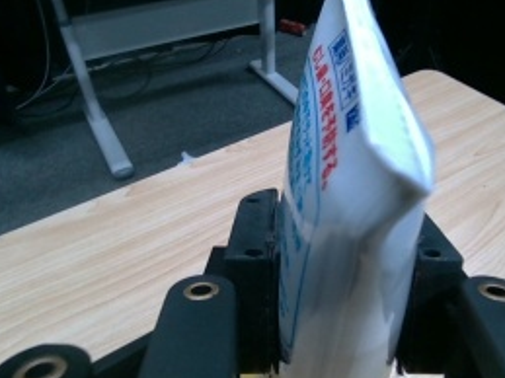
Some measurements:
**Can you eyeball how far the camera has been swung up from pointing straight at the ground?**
around 47 degrees

